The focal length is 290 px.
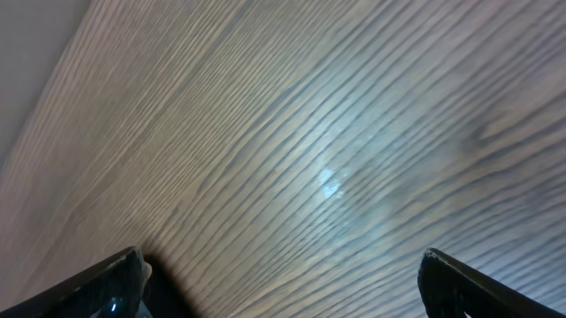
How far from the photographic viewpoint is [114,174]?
32.8cm

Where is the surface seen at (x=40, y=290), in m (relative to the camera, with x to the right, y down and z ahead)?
(-0.345, 0.190, 0.409)

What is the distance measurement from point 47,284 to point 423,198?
49.7cm

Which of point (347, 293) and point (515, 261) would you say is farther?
point (347, 293)

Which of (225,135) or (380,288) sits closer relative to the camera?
(380,288)

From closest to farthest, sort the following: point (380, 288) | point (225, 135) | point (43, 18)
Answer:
point (380, 288), point (225, 135), point (43, 18)

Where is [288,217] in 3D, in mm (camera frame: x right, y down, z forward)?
(7, 51, 244)

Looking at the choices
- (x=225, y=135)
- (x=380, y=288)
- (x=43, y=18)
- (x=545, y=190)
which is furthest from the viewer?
(x=43, y=18)

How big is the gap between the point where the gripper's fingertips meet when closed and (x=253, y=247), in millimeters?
174

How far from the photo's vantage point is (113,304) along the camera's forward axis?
3.15 inches

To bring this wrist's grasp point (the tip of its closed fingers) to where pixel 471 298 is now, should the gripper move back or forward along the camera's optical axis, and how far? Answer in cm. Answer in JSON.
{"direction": "back", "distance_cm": 2.5}

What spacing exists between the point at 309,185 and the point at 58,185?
0.344m

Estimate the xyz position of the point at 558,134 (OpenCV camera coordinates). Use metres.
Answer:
(0.166, -0.014, 0.170)

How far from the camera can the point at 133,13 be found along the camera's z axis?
11.77 inches

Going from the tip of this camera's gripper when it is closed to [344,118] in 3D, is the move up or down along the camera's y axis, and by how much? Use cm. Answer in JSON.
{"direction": "up", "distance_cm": 6.5}

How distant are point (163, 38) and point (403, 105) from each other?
0.774ft

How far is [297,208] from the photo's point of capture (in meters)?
0.241

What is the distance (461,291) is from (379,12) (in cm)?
19.3

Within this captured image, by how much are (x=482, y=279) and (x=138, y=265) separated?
3.88 inches

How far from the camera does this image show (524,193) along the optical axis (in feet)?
0.585

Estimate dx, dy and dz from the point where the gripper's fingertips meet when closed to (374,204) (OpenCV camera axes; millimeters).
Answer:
(71, 0, 121)

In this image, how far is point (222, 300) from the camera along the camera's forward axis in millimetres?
279

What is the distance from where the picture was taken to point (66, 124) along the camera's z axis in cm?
35.7

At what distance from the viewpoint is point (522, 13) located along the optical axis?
0.173 metres

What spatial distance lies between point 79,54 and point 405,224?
395mm

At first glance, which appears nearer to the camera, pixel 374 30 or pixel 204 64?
pixel 374 30

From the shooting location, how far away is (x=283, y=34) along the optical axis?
23.5 centimetres
